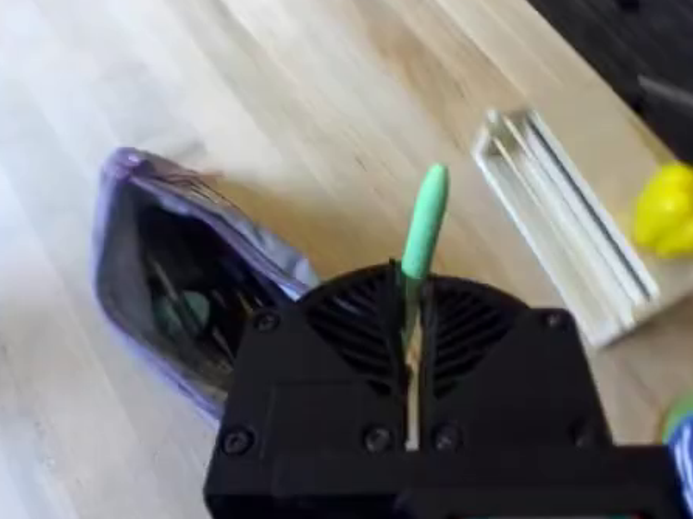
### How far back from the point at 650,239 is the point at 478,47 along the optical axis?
171 mm

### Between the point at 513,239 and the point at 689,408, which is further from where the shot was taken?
the point at 513,239

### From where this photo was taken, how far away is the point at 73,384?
392 mm

